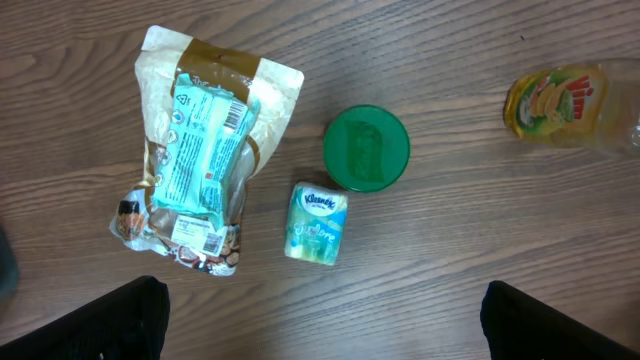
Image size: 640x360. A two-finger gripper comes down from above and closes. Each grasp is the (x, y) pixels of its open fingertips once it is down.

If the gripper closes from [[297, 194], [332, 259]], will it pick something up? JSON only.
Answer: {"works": false, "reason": "finger_hits_object"}

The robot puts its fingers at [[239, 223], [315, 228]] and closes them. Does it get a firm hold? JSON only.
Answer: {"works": false, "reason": "finger_hits_object"}

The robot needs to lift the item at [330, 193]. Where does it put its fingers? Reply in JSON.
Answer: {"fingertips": [[279, 211], [353, 226]]}

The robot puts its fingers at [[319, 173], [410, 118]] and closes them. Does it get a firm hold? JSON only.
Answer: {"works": true}

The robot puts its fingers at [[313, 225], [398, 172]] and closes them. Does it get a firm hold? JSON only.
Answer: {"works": false, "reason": "finger_hits_object"}

